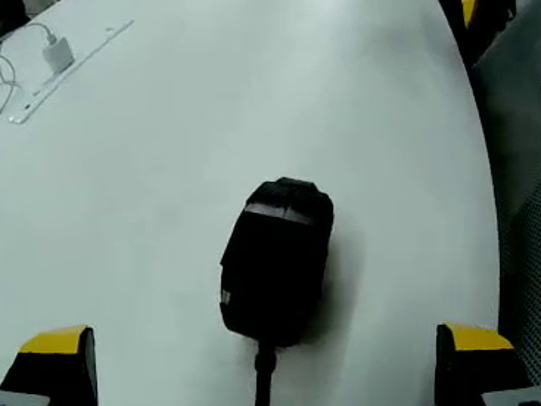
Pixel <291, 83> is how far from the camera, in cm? 33.2 cm
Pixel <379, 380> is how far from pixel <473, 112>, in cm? 29.7 cm
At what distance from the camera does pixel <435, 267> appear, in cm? 20.5 cm
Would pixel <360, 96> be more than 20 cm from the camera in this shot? yes
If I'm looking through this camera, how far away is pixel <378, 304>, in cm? 19.6 cm
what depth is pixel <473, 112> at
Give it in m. 0.294 m
